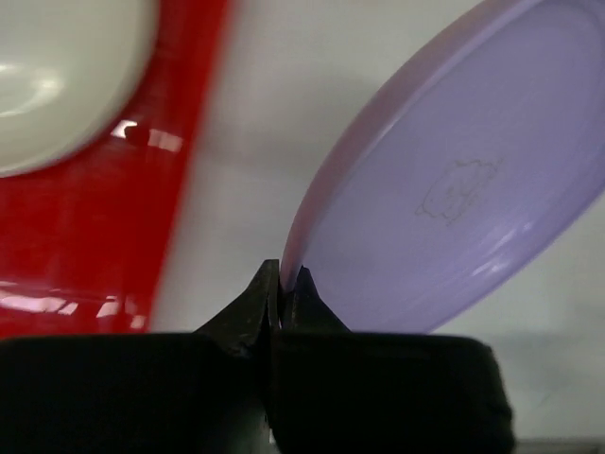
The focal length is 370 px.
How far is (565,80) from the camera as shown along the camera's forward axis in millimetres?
146

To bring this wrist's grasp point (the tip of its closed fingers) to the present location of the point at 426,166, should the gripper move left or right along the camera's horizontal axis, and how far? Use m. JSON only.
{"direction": "right", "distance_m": 0.057}

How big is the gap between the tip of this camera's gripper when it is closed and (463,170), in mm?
90

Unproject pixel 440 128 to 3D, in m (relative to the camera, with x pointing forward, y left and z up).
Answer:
(0.138, -0.051, 0.038)

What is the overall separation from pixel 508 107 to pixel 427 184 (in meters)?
0.04

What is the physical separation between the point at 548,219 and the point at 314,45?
8.65 inches

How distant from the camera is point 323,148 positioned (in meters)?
0.33

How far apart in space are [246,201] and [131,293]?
0.384 feet

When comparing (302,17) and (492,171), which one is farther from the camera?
(302,17)

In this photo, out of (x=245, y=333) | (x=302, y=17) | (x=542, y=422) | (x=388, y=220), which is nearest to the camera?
(x=245, y=333)

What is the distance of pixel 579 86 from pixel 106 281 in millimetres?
312

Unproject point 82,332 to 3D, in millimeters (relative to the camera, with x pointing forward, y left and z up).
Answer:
(286, 171, -79)

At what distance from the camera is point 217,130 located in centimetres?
29.3

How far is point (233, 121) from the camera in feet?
0.97

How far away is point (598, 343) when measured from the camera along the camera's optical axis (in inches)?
21.88

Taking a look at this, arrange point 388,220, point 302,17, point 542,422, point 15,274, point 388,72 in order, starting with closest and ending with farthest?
1. point 388,220
2. point 15,274
3. point 302,17
4. point 388,72
5. point 542,422

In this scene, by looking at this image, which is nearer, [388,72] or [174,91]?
[174,91]

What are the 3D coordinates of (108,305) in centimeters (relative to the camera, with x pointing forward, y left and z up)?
(28.9, 15.2, -5.9)

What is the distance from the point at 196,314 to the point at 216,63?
20.4 centimetres

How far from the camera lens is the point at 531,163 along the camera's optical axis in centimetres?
18.0

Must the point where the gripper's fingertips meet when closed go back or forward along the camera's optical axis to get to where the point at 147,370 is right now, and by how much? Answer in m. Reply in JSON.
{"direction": "back", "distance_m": 0.117}

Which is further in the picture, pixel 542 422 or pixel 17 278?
pixel 542 422

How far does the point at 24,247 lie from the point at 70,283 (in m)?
0.04

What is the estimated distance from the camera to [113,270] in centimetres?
28.5

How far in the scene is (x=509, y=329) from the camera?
1.562 feet

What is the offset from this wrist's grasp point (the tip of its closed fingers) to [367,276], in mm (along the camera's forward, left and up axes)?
(34, -38, -6)

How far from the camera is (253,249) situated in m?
0.33
